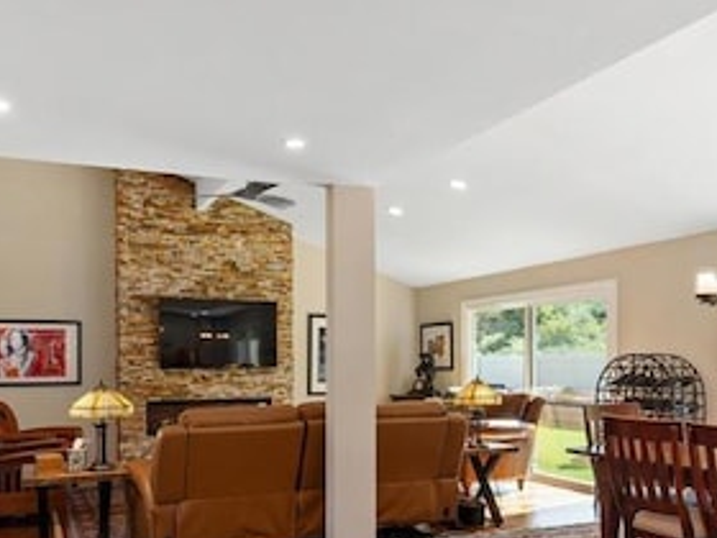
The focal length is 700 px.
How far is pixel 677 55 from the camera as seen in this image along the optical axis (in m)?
4.17

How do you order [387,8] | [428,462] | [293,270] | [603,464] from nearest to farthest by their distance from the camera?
[387,8] → [603,464] → [428,462] → [293,270]

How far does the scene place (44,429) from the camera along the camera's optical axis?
22.6 ft

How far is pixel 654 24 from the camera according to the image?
262 centimetres

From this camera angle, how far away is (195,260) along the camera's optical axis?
27.1 feet

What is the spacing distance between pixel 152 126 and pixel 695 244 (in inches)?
191

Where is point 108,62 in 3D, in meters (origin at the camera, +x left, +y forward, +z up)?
(0.96, 2.75, 0.76)

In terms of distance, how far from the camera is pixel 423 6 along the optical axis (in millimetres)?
2446

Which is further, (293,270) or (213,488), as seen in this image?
(293,270)

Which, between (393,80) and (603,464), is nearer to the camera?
(393,80)

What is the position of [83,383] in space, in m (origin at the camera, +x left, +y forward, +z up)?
(3.24, 7.87, -1.35)

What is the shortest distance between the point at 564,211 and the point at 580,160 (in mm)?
1022

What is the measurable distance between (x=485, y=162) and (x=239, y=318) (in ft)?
12.0

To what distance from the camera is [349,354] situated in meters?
4.25

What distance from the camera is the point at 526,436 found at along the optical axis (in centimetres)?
615

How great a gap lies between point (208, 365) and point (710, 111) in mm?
5576

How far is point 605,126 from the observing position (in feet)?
16.7

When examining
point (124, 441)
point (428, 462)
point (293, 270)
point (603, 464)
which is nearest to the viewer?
point (603, 464)

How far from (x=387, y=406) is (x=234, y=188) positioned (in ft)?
12.8

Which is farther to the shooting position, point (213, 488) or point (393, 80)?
point (213, 488)

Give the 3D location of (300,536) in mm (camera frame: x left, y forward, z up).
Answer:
(383, 4359, -1765)

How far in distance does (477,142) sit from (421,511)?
2.85 m

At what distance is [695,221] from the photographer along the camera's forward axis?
6130mm
